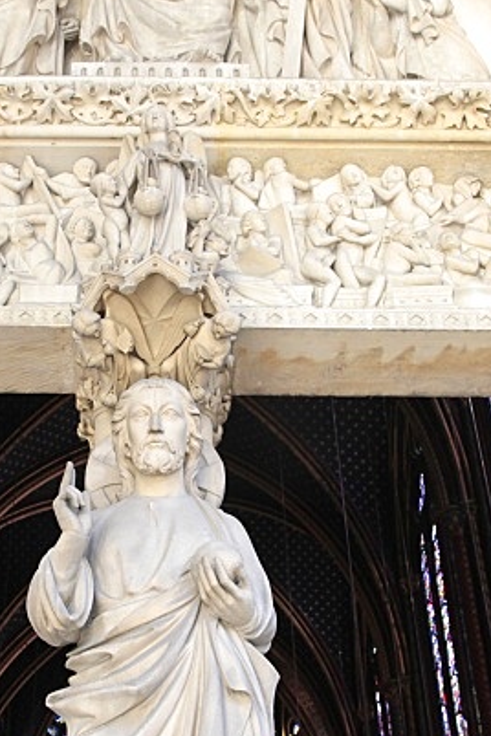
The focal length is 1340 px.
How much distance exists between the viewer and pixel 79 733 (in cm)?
366

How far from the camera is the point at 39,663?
62.5 ft

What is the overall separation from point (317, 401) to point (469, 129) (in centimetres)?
935

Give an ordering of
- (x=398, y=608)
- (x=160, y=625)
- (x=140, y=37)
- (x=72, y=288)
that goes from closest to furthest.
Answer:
(x=160, y=625) → (x=72, y=288) → (x=140, y=37) → (x=398, y=608)

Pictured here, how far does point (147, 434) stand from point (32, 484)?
1169cm

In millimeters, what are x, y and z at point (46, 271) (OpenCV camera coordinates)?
(-811, -391, 5458)

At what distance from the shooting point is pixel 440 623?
14.2 m

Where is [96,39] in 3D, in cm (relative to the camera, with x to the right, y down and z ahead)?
(-71, -156, 643)

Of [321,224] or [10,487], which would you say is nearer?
[321,224]

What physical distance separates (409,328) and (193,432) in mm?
1189

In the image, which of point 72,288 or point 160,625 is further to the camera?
point 72,288

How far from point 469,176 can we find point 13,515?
1100 centimetres

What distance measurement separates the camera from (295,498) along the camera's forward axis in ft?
53.6

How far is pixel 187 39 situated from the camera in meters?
6.37

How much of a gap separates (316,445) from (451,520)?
11.2 feet

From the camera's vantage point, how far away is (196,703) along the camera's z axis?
3.64m

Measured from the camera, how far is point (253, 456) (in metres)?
16.1

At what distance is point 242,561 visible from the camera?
12.7 feet

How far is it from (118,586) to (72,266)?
1910 mm

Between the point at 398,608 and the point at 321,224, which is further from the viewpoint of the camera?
the point at 398,608

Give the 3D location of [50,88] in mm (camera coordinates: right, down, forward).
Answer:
(-847, -1208, 5839)

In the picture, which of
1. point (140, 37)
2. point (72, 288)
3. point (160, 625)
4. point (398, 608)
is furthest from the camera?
point (398, 608)

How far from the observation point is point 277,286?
547 cm
